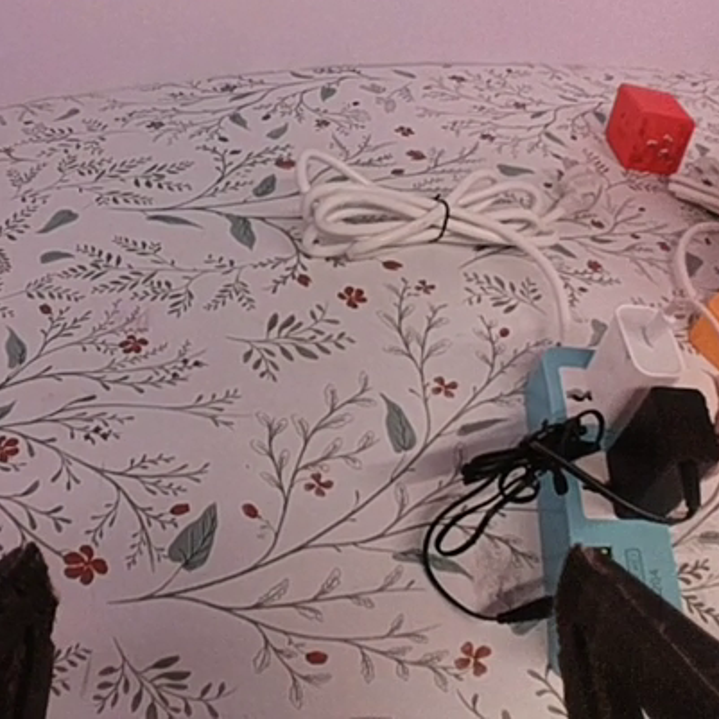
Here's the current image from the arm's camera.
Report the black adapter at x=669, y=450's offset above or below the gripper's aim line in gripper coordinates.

Move the gripper 5.0 cm down.

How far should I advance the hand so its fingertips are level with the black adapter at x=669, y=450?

8.3 cm from the fingertips.

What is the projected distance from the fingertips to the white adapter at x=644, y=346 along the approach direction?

Approx. 13.8 cm.

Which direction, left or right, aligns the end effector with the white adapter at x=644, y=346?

Right!

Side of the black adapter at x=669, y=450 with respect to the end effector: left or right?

Right, that's it.

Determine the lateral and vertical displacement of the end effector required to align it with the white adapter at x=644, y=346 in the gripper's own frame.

Shift 14.6 cm right and 3.9 cm down.

